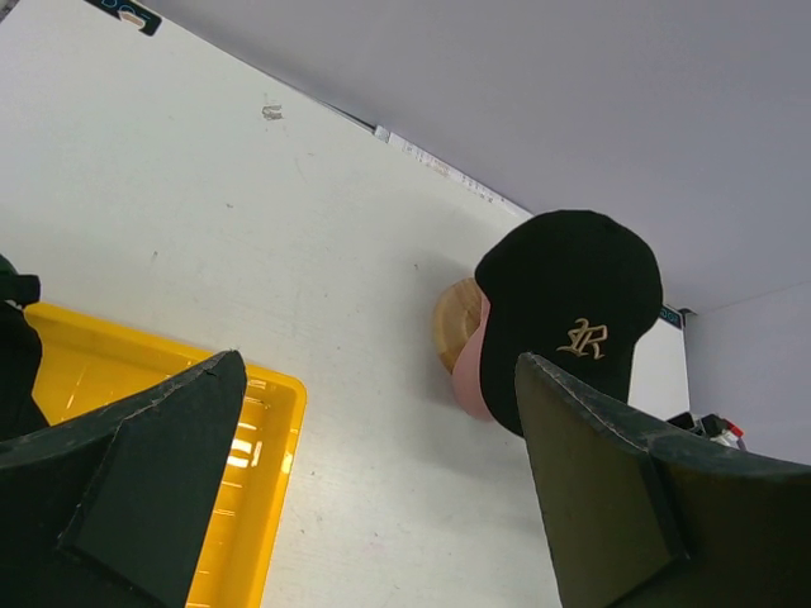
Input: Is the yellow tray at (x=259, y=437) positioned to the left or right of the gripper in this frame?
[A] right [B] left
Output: B
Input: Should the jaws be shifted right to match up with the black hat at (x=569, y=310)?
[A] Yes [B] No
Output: A
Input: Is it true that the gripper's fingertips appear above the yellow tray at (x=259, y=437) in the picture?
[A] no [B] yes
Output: B
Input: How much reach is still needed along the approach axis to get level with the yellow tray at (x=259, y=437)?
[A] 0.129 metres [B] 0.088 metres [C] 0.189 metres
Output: A
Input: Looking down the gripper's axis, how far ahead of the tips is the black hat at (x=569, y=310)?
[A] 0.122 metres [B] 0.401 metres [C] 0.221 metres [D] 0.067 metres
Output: C
